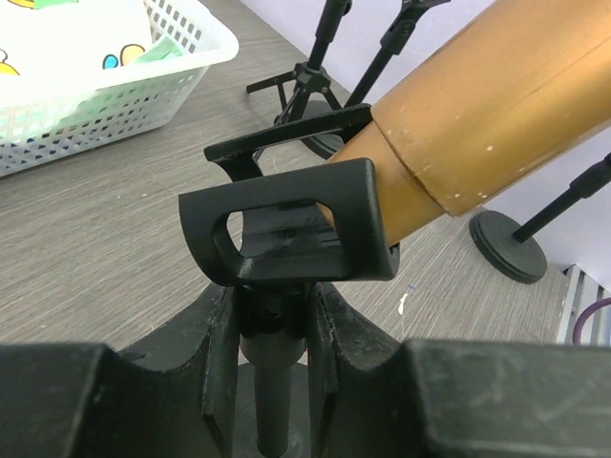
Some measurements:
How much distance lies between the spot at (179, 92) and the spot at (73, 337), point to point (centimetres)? 22.1 centimetres
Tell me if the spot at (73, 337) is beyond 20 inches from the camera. no
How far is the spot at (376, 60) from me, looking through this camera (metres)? 0.467 metres
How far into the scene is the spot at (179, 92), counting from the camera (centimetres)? 35.7 centimetres
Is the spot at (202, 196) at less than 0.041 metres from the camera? no
